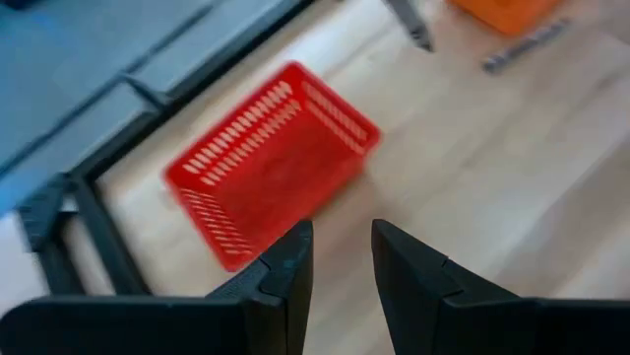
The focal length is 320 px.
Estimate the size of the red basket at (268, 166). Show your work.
Physical size ≈ 15.0 cm
Opposite edges: (196, 226), (343, 100)
Size in the image = √((343 − 196)² + (226 − 100)²) = 194 px
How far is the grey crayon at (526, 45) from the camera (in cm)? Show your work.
Physical size ≈ 9.2 cm
Opposite edges: (485, 69), (570, 22)
Size in the image = √((570 − 485)² + (69 − 22)²) = 97 px
Depth = focal length × physical size ÷ size in the image = 320 × 9.2 ÷ 97 = 30.4 cm
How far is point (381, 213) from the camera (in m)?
0.275
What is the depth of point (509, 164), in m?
0.268
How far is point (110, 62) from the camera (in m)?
1.750
